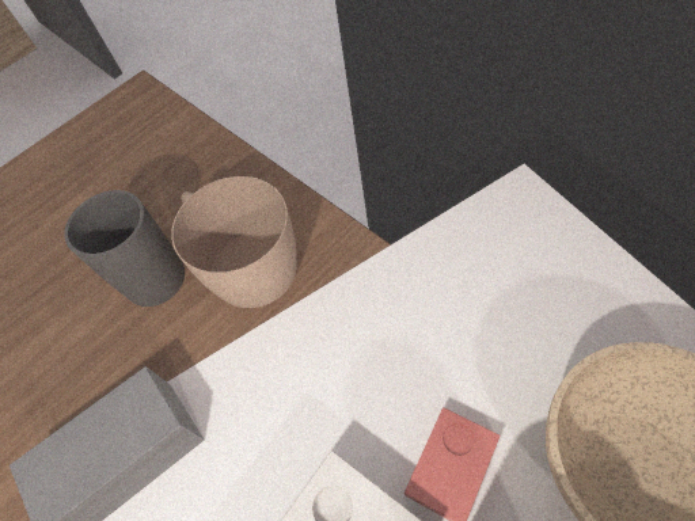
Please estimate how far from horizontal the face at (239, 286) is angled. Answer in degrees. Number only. 87
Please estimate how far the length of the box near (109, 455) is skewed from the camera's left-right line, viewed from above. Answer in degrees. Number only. 39
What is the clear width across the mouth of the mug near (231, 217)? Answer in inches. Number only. 3.7
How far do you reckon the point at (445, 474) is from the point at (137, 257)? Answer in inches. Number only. 11.3
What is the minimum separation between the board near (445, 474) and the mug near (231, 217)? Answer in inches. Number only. 6.6
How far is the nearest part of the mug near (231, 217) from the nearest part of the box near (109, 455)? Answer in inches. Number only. 3.1
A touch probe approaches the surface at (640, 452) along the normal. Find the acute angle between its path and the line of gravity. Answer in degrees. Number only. 0
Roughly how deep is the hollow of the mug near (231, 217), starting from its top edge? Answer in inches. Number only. 2.9
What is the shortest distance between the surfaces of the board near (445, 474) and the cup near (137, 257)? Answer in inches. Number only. 10.3
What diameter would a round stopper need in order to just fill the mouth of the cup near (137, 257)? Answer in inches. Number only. 2.3
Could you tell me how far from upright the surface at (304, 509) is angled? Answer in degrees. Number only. 89
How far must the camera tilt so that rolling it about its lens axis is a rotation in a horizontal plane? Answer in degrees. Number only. 32
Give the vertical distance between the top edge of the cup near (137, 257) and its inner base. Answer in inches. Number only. 3.6
